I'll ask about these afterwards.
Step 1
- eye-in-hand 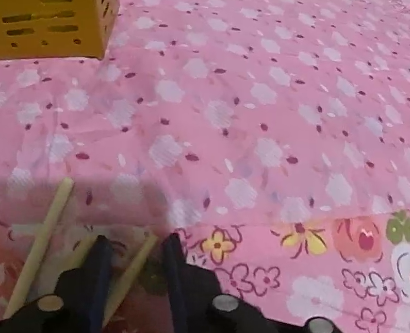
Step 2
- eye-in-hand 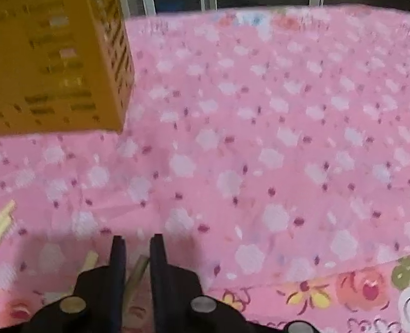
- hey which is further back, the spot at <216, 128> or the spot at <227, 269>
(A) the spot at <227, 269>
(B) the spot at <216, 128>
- (B)
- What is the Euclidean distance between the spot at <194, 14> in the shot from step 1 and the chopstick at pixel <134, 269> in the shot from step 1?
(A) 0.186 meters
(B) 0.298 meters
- (A)
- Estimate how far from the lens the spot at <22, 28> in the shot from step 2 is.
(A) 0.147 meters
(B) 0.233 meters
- (A)
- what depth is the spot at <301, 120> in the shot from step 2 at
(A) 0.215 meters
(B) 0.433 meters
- (A)
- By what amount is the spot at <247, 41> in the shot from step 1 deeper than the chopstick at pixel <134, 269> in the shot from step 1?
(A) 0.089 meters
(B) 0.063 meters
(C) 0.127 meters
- (A)
